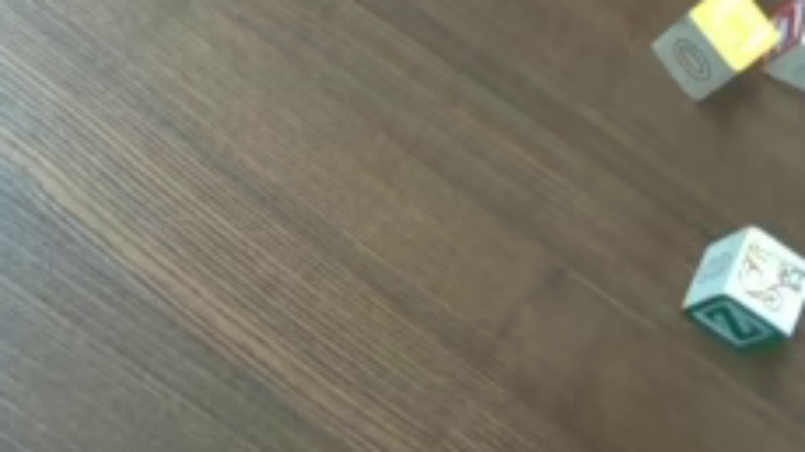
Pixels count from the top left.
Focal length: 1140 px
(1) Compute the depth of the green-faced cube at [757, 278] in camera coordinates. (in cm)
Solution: Depth: 40cm.
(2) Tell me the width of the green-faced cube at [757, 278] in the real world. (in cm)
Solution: I'd put it at 4cm.
